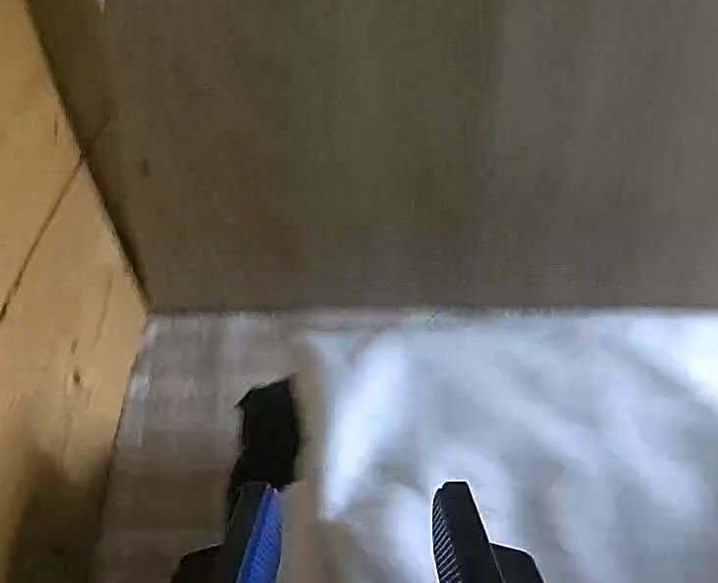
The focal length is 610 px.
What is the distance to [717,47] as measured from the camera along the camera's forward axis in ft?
0.76

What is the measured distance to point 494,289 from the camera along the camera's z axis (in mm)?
306

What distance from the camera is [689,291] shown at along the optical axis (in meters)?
0.32

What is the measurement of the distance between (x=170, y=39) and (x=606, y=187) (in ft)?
0.68

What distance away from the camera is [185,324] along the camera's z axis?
29.1 cm

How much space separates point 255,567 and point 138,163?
206 mm

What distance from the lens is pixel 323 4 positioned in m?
0.22

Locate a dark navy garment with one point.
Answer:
(273, 430)

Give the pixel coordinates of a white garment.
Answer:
(616, 481)

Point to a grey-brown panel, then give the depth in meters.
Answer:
[515,20], 0.225 meters

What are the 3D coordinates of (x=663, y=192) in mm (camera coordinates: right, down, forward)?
(152, -52, 275)

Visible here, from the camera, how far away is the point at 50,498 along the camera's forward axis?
0.627ft

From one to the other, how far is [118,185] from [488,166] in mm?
165

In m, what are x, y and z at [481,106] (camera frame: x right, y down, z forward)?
(0.052, -0.079, 0.247)

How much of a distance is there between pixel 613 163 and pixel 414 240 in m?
0.10

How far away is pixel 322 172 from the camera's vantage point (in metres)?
0.26

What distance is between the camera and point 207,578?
0.08 m
